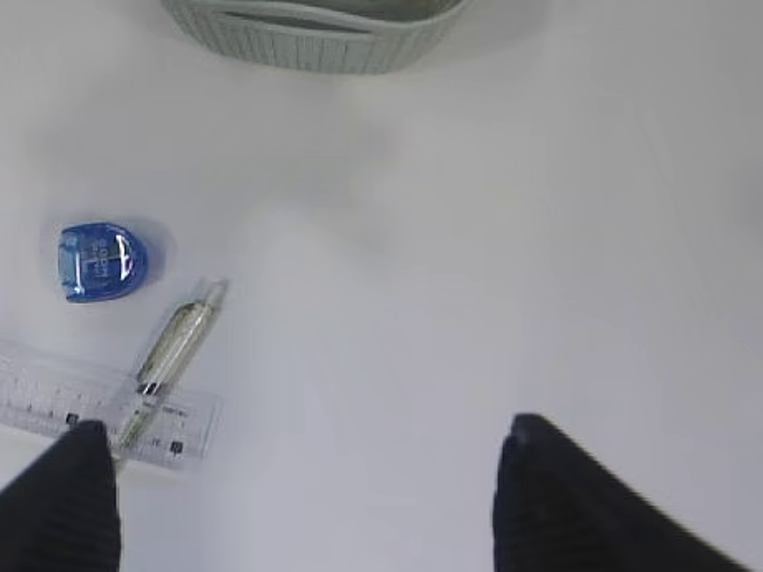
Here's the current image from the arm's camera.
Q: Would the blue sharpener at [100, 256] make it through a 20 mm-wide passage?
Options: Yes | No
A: No
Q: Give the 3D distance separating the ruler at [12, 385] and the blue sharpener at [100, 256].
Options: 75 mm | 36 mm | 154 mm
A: 75 mm
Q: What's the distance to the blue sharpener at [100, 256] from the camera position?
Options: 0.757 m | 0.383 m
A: 0.383 m
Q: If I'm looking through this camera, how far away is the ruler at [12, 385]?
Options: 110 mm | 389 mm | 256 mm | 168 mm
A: 389 mm
